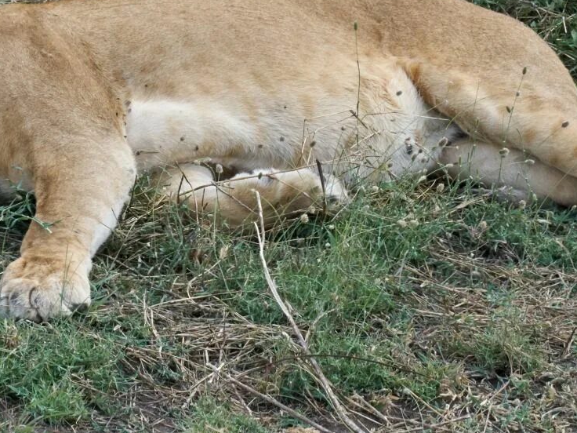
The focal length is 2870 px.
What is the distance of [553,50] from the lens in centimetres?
1067

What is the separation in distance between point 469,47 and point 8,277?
9.03 ft

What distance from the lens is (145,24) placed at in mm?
9818

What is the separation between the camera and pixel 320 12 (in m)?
10.3

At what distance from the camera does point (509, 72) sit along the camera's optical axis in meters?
10.0

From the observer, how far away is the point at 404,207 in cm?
924

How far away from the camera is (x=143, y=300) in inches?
315

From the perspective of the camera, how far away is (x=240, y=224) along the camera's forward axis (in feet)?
29.6

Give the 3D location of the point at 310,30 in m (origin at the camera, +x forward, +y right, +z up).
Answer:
(10.11, 0.08, 0.65)

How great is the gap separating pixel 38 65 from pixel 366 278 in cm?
154

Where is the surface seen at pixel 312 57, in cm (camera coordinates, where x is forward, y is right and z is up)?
(995, 8, 55)

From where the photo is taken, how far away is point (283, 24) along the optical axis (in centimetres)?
1008

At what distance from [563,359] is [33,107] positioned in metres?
2.10

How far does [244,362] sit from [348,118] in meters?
2.44

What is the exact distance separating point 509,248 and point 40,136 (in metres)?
1.54

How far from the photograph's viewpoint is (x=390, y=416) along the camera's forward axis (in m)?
7.07

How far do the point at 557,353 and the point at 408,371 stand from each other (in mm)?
538

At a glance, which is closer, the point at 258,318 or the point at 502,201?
the point at 258,318

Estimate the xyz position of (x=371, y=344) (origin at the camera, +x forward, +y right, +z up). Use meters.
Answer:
(7.62, 0.22, -0.34)

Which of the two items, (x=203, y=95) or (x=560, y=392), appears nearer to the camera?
(x=560, y=392)

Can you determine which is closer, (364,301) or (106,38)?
(364,301)
